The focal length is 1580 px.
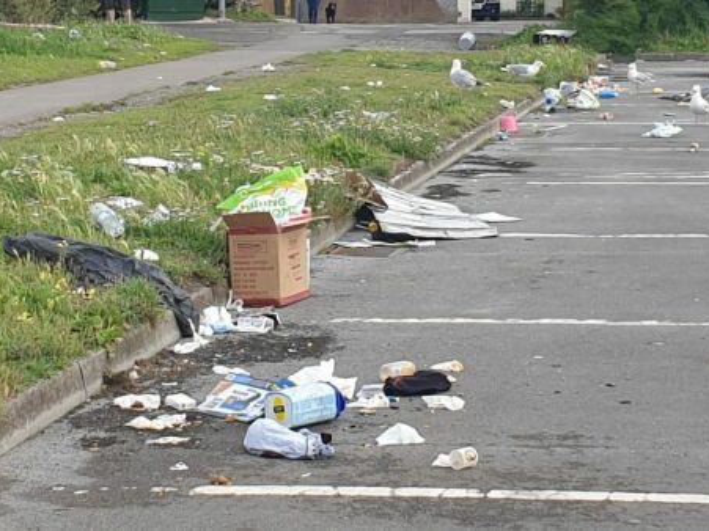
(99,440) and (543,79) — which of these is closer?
(99,440)

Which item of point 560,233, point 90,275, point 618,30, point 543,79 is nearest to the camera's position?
point 90,275

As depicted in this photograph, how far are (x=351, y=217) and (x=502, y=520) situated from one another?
7.38 metres

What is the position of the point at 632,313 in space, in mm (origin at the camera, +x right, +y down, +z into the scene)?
(1702, 293, 9760)

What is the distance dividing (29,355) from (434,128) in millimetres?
12146

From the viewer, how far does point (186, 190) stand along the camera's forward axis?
11.8m

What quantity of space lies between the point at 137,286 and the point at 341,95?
13.0 meters

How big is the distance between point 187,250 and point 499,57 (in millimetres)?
22207

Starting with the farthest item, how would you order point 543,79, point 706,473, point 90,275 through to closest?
point 543,79 > point 90,275 > point 706,473

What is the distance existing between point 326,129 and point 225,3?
3745 centimetres

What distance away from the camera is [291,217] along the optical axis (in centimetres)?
995

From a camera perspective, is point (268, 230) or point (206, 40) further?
point (206, 40)

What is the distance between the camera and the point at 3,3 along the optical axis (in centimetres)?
3389

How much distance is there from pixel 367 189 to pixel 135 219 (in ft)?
9.22

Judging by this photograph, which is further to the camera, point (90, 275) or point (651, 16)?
point (651, 16)

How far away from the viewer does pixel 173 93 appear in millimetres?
22667

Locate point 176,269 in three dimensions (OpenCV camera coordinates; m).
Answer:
(-1.10, 0.02, 9.73)

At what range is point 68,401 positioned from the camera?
7.45 m

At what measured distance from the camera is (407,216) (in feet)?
42.3

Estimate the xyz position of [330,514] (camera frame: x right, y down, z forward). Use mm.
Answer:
(-89, 942, 5981)

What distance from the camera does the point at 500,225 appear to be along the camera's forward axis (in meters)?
13.6

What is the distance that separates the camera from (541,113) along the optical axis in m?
25.3

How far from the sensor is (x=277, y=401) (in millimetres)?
7066
